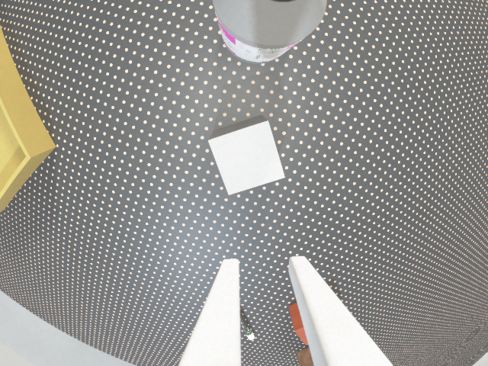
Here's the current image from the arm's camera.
1. need the TCP aimed at the cube at (246, 154), camera frame up or down?
Going by the hand-eye camera, the hand must shift toward the cube at (246, 154) up.
2. How far does the camera sit from the bottle at (266, 26)?
From where the picture was taken, the bottle at (266, 26) is about 9.4 centimetres away.
3. The cube at (246, 154) — how far ahead of the fingertips along the approach axis?
For the fingertips to be even with the cube at (246, 154), the arm must advance 8.6 centimetres.
4. How much more forward travel do the fingers need to be level with point (364, 57)?
Counting only the direction the gripper points, point (364, 57) is ahead of the jaw tips by 12.4 centimetres.
5. Across and up/down, how far is the bottle at (266, 26) from where the TCP is pointing?
To point right at the bottle at (266, 26), I need to shift 0.2 centimetres right and 9.9 centimetres up.
6. Where is the cube at (246, 154) left-right relative to the gripper fingers, and how far?
Measured sideways from the fingers, the position of the cube at (246, 154) is 0.4 centimetres left.
7. Check: point (357, 244) lies to the left of the end effector? (yes/no)
No.
